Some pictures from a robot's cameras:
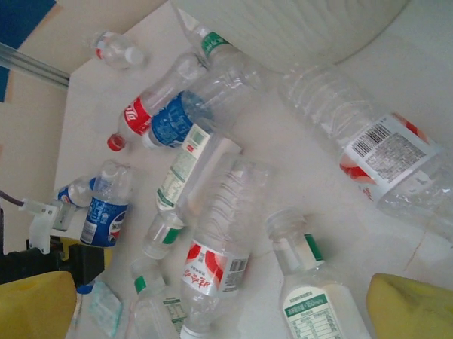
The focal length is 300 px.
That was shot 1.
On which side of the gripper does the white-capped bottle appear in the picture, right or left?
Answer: Right
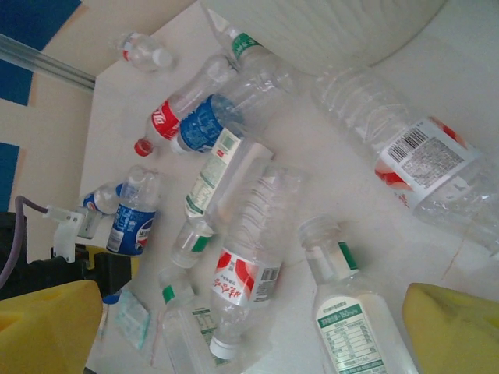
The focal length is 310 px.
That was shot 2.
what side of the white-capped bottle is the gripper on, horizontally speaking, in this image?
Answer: Left
